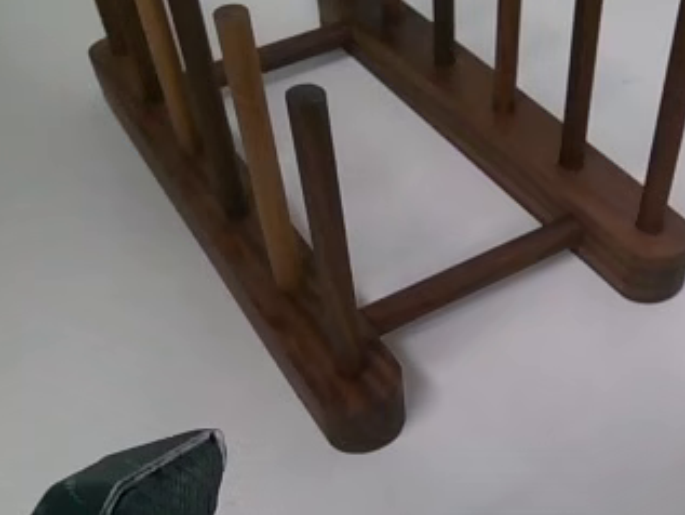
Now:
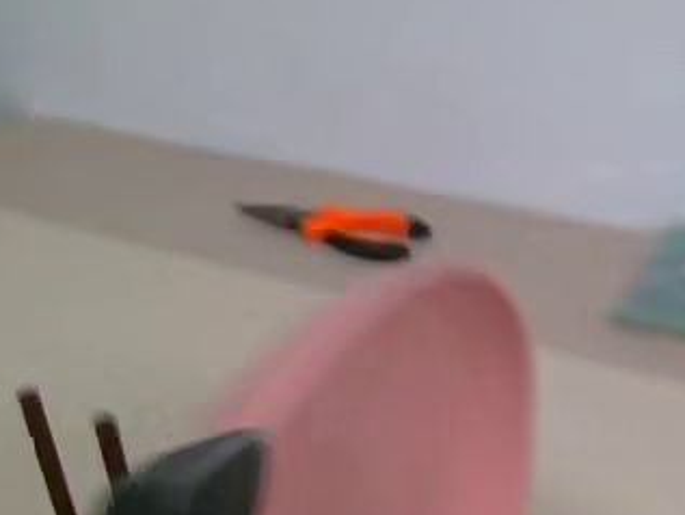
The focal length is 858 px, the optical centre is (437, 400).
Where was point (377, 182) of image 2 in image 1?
out of view
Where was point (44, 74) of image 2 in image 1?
out of view
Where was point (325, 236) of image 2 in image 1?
out of view
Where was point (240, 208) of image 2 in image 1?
out of view
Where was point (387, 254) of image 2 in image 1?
out of view
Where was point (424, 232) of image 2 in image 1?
out of view
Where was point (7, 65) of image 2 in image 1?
out of view
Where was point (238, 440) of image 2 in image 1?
on the gripper
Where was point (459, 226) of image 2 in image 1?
out of view
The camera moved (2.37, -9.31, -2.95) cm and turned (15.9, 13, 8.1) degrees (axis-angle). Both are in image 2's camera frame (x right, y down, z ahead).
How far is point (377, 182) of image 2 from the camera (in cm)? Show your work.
Same point in image 1: out of view, so can't triangulate
Depth by eye ≈ 73.6 cm
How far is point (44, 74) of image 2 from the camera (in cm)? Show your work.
Same point in image 1: out of view, so can't triangulate
Depth by eye ≈ 84.8 cm
